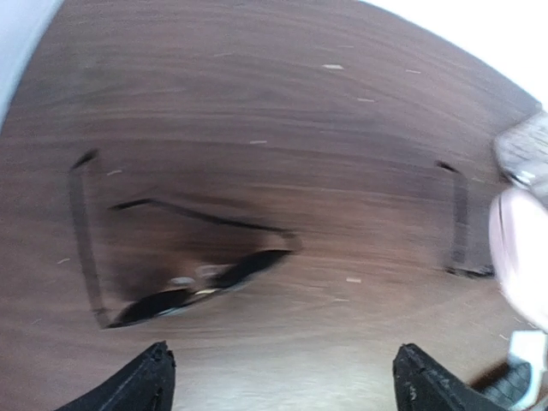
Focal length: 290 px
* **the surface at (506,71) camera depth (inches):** 19.1
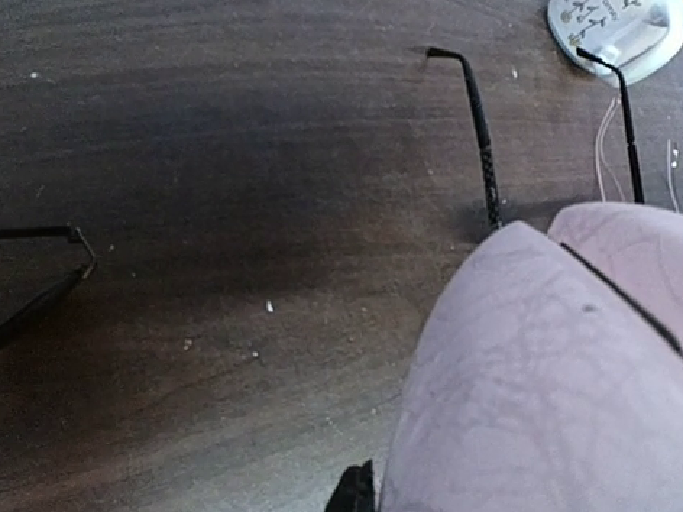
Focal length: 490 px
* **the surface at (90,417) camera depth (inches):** 6.5
